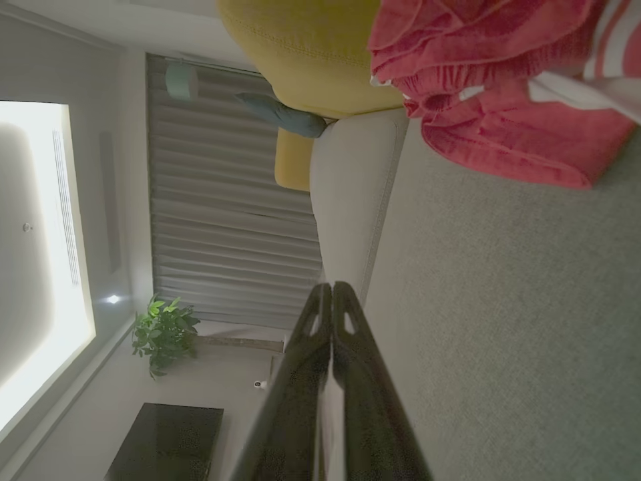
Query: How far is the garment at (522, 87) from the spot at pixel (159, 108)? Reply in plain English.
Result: Going straight from the garment at (522, 87) to the spot at pixel (159, 108) covers 414cm.
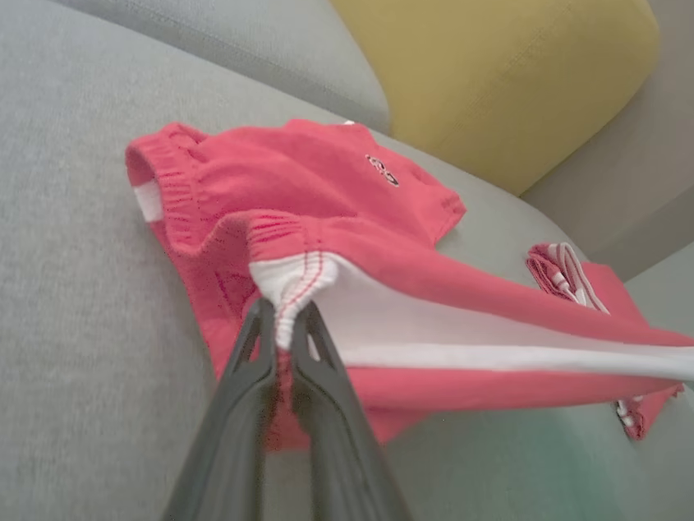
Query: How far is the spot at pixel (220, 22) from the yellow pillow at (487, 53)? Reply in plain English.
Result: Going straight from the spot at pixel (220, 22) to the yellow pillow at (487, 53) covers 41cm.
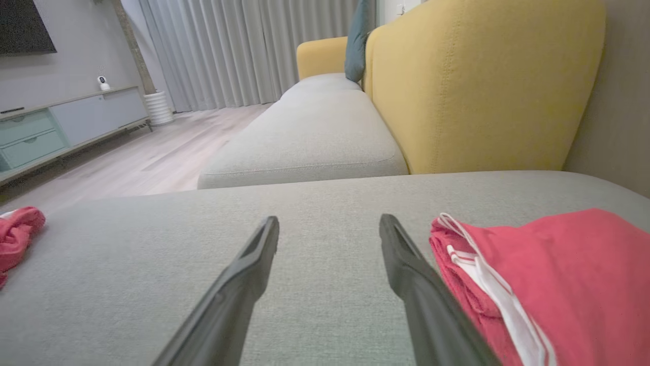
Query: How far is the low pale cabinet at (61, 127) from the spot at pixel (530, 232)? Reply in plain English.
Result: Going straight from the low pale cabinet at (61, 127) to the spot at pixel (530, 232) covers 284cm.
